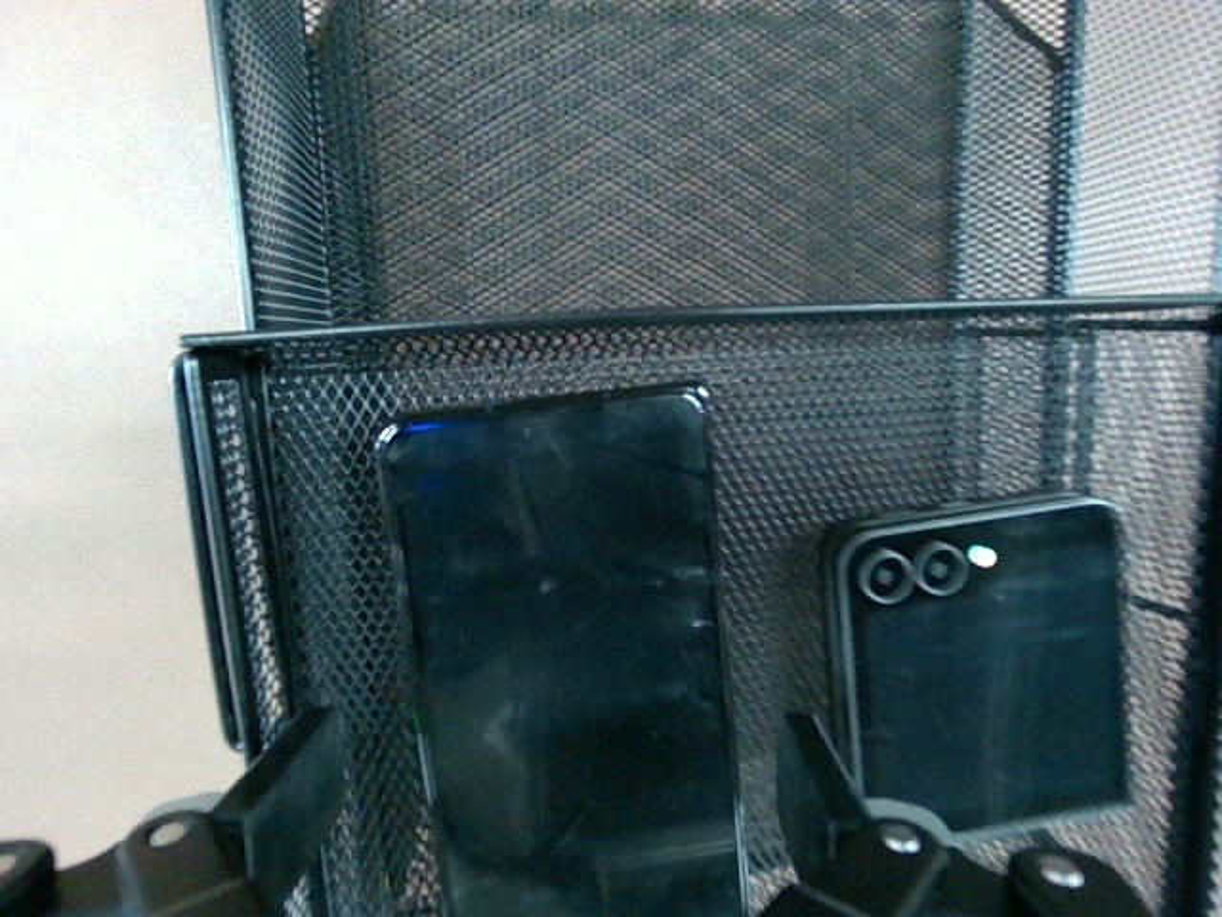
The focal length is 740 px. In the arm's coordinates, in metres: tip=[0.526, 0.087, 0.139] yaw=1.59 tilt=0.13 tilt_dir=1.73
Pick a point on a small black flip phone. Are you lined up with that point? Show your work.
Small black flip phone: pixel (984, 660)
Spot straight below the gripper: (563, 708)
Offset right in the picture ~ 0.100 m
Offset up in the picture ~ 0.010 m
Picture right, in the arm's axes = (cos(yaw), sin(yaw)) = (cos(1.59), sin(1.59)) = (-0.019, 1.000)
Picture up, in the arm's axes = (-sin(yaw), cos(yaw)) = (-1.000, -0.019)
Move = offset right * picture right + offset up * picture up = 0.100 * (-0.019, 1.000) + 0.010 * (-1.000, -0.019) = (-0.012, 0.100) m
Target = tip + move = (0.526, 0.087) + (-0.012, 0.100) = (0.514, 0.187) m
Length of the move = sqrt((-0.012)**2 + 0.100**2) = 0.101 m
Lined up (within 0.02 m)? 0.101 >= 0.02, so no
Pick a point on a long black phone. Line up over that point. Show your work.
Long black phone: pixel (564, 640)
Spot straight below the gripper: (563, 708)
Offset right in the picture ~ 0.000 m
Offset up in the picture ~ 0.017 m
Picture right, in the arm's axes = (cos(yaw), sin(yaw)) = (cos(1.59), sin(1.59)) = (-0.019, 1.000)
Picture up, in the arm's axes = (-sin(yaw), cos(yaw)) = (-1.000, -0.019)
Move = offset right * picture right + offset up * picture up = 0.000 * (-0.019, 1.000) + 0.017 * (-1.000, -0.019) = (-0.017, 0.000) m
Target = tip + move = (0.526, 0.087) + (-0.017, 0.000) = (0.509, 0.087) m
Length of the move = sqrt((-0.017)**2 + 0.000**2) = 0.017 m
Lined up to begin with (within 0.02 m)? 0.017 < 0.02, so yes
